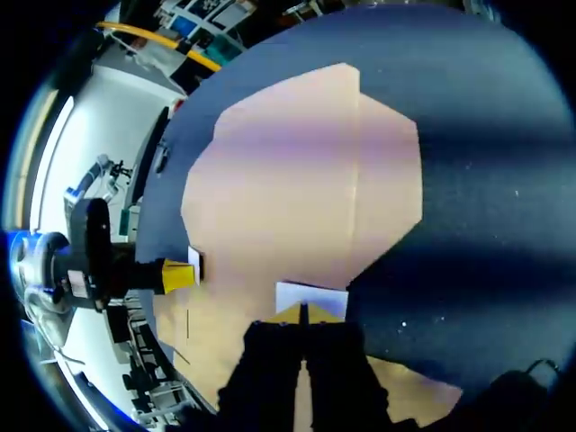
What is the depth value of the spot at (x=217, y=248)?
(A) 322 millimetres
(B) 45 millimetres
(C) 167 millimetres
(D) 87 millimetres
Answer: C
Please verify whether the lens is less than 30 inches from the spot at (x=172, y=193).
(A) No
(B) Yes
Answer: B
